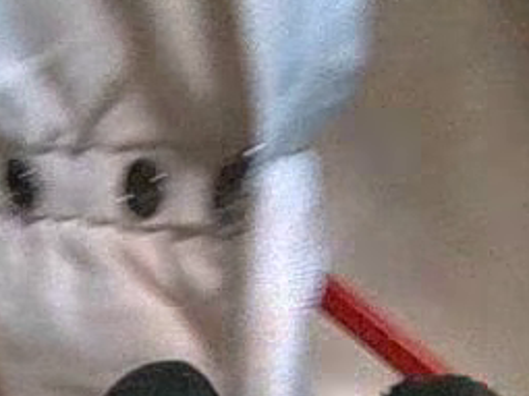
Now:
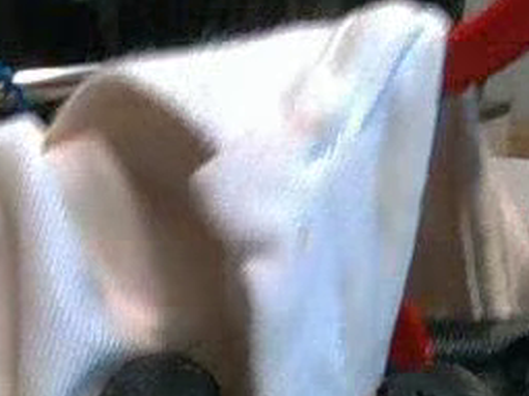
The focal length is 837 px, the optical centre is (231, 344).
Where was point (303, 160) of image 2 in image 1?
moved
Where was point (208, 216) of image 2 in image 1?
moved
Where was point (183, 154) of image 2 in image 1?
moved
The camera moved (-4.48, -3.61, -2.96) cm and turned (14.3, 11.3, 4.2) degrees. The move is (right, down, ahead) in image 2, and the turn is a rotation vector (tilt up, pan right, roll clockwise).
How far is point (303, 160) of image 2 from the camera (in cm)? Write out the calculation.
In image 1: it moved, so can't triangulate
Depth by eye ≈ 8.4 cm
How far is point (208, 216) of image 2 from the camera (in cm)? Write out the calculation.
In image 1: it moved, so can't triangulate
Depth by eye ≈ 8.3 cm
